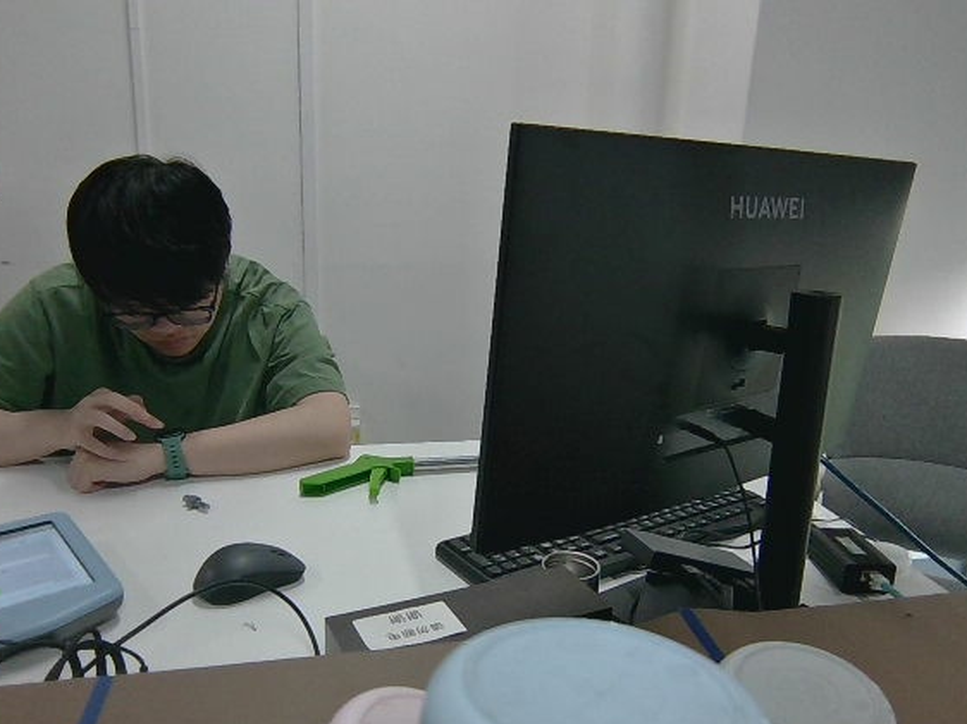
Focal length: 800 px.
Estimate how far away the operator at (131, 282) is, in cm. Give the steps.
Physical size ~ 40.8 cm
Edge pixels: (117, 158), (153, 478)
Apparent size = sqrt((153 - 117)**2 + (478 - 158)**2) = 322 px
Distance from the camera = focal length * physical size / apparent size = 800 * 40.8 / 322 = 101.4 cm
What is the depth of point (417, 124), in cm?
226.1
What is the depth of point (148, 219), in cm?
98.7
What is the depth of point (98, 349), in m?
1.16
